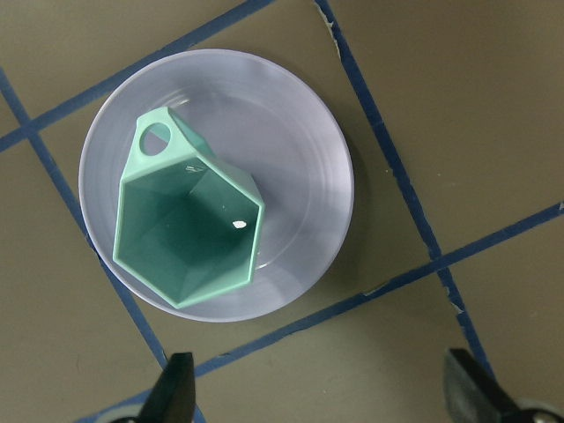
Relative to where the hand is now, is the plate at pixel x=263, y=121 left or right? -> left
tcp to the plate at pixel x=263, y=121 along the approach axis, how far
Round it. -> 6 in
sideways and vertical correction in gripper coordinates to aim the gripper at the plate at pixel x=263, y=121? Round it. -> 1 in to the left; 4 in up
